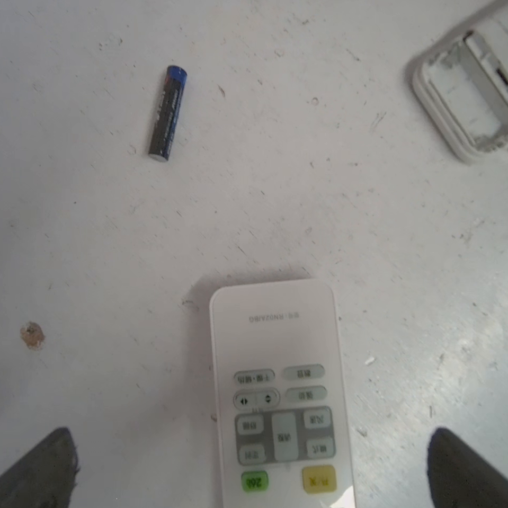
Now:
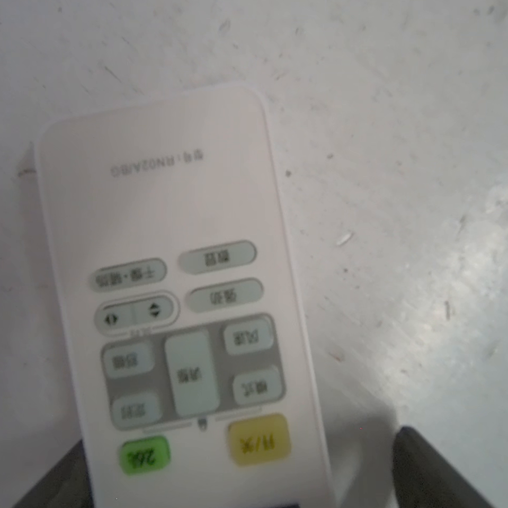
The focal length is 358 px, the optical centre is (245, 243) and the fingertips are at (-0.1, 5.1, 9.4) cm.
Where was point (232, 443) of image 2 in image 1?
[304, 479]
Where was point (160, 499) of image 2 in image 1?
out of view
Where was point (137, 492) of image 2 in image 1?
[250, 503]
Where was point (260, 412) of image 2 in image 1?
[321, 463]
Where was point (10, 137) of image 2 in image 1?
[179, 281]
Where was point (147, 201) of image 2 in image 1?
[268, 338]
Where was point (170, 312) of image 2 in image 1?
[275, 400]
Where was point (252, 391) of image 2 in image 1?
[318, 450]
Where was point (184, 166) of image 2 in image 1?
[288, 320]
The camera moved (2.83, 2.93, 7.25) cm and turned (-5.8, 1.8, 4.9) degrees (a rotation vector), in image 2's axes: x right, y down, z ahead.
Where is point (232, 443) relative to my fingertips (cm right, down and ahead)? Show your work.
Match in image 1: (304, 479)
Lens distortion: small, but non-square pixels can throw off triangulation
Depth ≈ 8.1 cm
Right of the camera ≈ -0.3 cm
Down from the camera ≈ 4.3 cm
From the fingertips = (right, down, depth) - fingertips = (-0.3, 4.3, 8.1) - (-0.1, 5.1, 9.4) = (-0.2, -0.8, -1.3) cm
Would closing now pinch that exact spot? maybe
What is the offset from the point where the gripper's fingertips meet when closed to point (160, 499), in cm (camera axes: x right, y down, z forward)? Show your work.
Match in image 1: out of view, so can't triangulate
Depth ≈ 8.1 cm
Right of the camera ≈ -2.0 cm
Down from the camera ≈ 5.4 cm
From the fingertips = (right, down, depth) - fingertips = (-2.0, 5.4, 8.1) - (-0.1, 5.1, 9.4) = (-1.9, 0.3, -1.3) cm
Would closing now pinch that exact spot? yes
